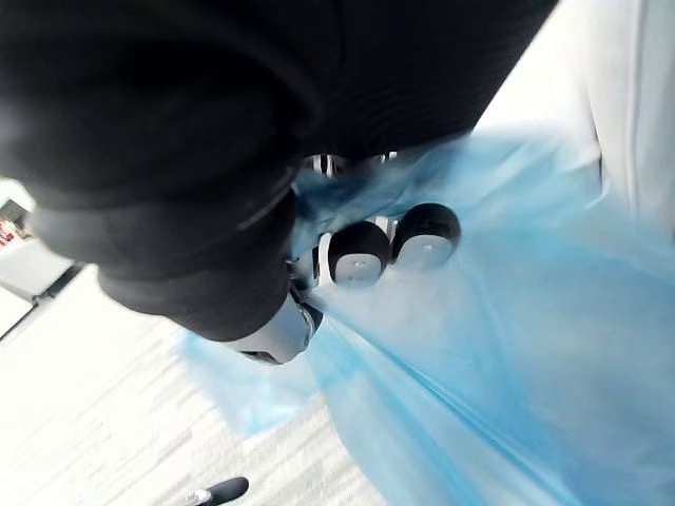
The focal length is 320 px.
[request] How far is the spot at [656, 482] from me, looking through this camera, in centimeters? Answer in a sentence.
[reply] Relative to the camera, the spot at [656, 482] sits at a depth of 16.1 centimeters.
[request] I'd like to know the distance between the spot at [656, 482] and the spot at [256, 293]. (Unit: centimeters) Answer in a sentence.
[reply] The actual distance between the spot at [656, 482] and the spot at [256, 293] is close to 23.7 centimeters.
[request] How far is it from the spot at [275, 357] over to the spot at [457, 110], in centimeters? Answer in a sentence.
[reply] Taking depth into account, the spot at [275, 357] and the spot at [457, 110] are 8.1 centimeters apart.
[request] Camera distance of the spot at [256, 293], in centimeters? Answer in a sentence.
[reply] Along the camera's viewing axis, the spot at [256, 293] is 7.6 centimeters out.
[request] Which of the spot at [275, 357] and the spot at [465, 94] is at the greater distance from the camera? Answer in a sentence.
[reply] Out of the spot at [275, 357] and the spot at [465, 94], the one further from the camera is the spot at [275, 357].
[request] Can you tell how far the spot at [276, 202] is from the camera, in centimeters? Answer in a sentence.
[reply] From the viewpoint of this photo, the spot at [276, 202] is 6.6 centimeters away.
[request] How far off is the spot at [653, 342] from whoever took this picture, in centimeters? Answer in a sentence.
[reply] Looking through the camera, the spot at [653, 342] is about 19.0 centimeters away.
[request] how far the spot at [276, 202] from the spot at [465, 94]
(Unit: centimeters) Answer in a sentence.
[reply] The actual distance between the spot at [276, 202] and the spot at [465, 94] is close to 4.7 centimeters.
